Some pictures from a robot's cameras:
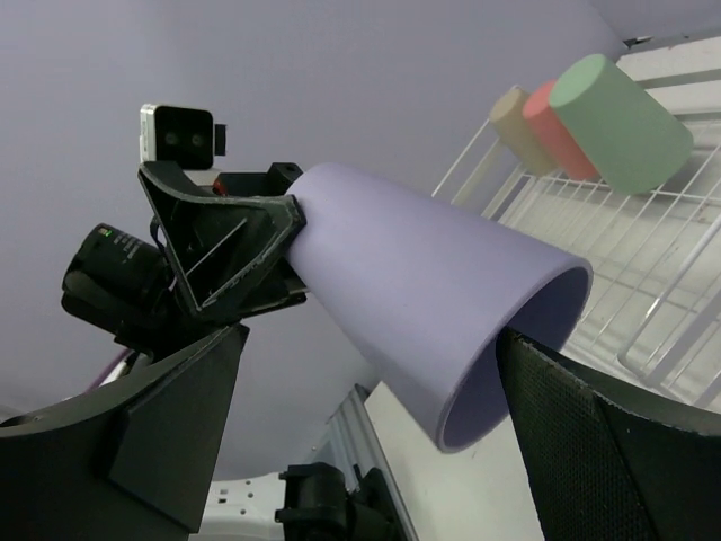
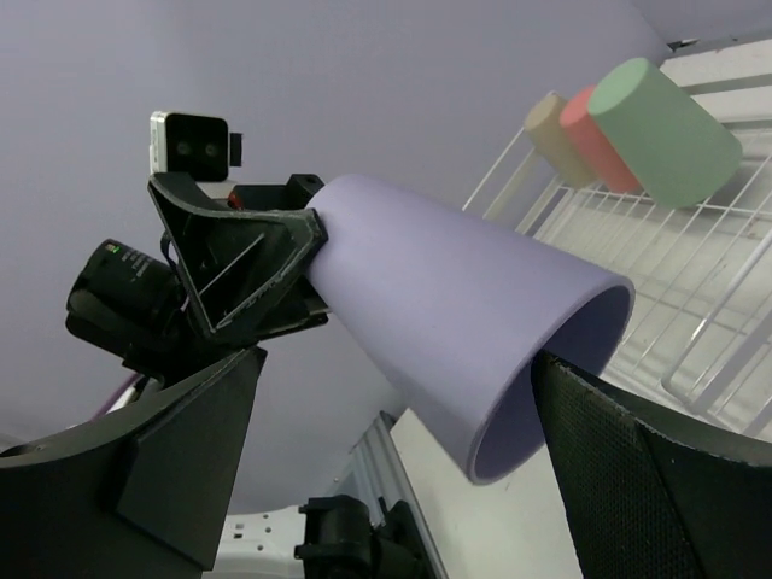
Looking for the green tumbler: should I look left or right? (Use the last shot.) Right
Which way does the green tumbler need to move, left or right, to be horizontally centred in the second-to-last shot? Left
